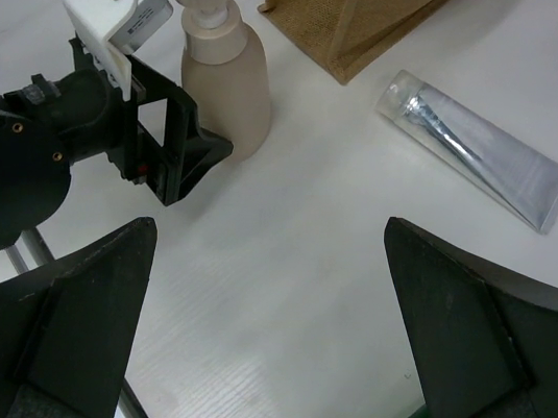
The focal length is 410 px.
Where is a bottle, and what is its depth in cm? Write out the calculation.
Position in the image: (223, 65)
Edges: (184, 51), (261, 42)
Apparent size = √((261 − 184)² + (51 − 42)²) = 78 px
Real size ≈ 6.1 cm
Distance from the camera = focal length × real size / apparent size = 410 × 6.1 / 78 = 32.1 cm
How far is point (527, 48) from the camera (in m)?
0.46
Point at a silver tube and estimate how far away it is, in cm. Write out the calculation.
Position in the image: (520, 177)
Edges: (459, 171), (491, 124)
Apparent size = √((491 − 459)² + (171 − 124)²) = 57 px
Real size ≈ 5.6 cm
Distance from the camera = focal length × real size / apparent size = 410 × 5.6 / 57 = 40.3 cm
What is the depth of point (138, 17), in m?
0.23
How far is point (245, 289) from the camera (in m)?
0.37
